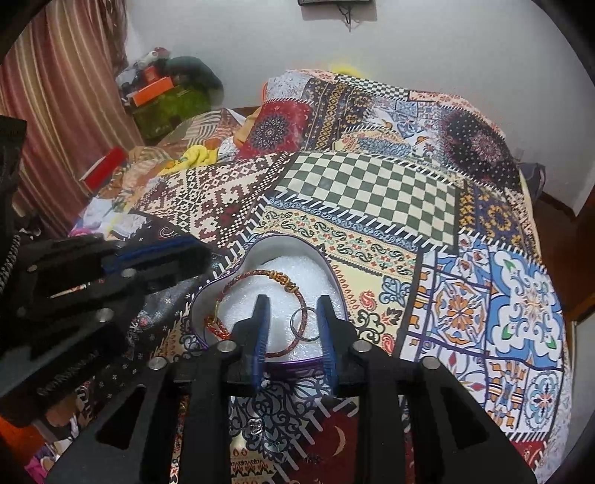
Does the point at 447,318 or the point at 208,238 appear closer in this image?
the point at 447,318

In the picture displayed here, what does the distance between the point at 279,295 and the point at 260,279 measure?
17 millimetres

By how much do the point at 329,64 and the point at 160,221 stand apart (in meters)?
1.342

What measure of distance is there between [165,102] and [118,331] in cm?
160.8

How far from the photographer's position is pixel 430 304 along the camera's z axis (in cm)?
15.8

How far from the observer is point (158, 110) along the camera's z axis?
113.6 centimetres

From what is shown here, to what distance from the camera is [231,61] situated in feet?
3.773

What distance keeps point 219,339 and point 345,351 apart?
3.34 inches

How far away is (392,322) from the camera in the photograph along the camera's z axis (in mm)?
157

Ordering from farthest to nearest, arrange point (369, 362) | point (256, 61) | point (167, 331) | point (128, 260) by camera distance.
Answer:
point (256, 61), point (167, 331), point (128, 260), point (369, 362)

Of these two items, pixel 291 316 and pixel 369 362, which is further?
pixel 291 316

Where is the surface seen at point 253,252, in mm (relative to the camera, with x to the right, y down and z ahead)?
(-25, 4, 162)

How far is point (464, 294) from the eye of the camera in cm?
15.9

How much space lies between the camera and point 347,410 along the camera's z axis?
0.367ft

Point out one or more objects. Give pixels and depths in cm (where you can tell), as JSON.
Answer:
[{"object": "bracelet", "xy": [284, 282]}, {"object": "silver ring", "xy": [304, 325]}, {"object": "soft bed", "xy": [372, 194], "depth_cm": 23.5}, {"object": "heart-shaped box", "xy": [327, 276], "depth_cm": 15.0}]

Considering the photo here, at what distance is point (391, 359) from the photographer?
0.225ft

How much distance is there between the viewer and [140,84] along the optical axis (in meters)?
1.001

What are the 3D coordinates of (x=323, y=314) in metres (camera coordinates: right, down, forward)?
(0.016, 0.032, 0.103)
